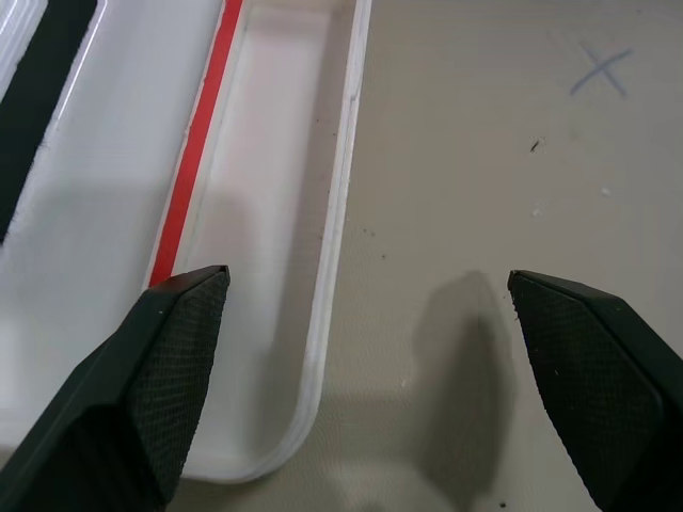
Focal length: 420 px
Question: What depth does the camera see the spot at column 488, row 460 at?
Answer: 9.7 cm

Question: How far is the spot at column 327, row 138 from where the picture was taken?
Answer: 12.4 cm

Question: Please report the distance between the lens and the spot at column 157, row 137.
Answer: 12.1 cm

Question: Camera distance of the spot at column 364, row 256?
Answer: 11.3 cm

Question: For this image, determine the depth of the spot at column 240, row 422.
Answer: 9.5 cm

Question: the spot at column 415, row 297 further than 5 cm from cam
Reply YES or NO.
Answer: YES

